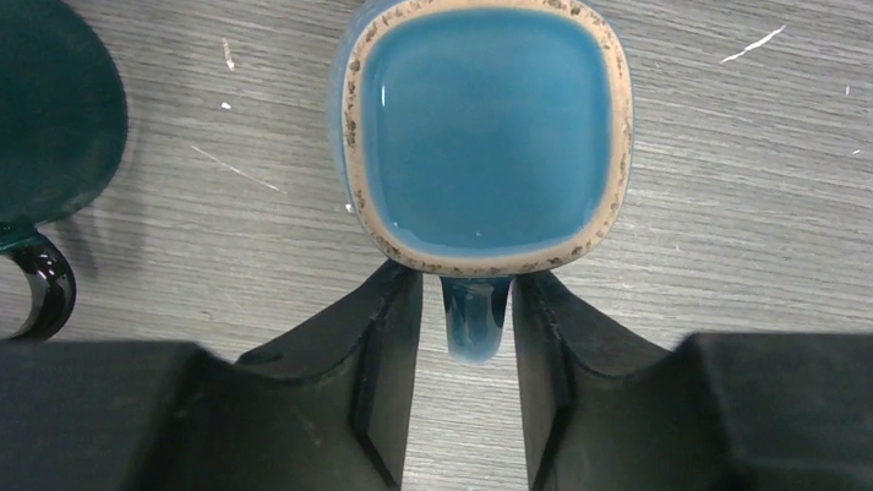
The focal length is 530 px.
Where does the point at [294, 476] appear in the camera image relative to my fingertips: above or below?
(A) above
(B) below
(B) below
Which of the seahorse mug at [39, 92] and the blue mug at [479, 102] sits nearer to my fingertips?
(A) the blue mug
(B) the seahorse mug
(A) the blue mug
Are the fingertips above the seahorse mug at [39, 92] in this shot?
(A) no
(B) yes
(A) no
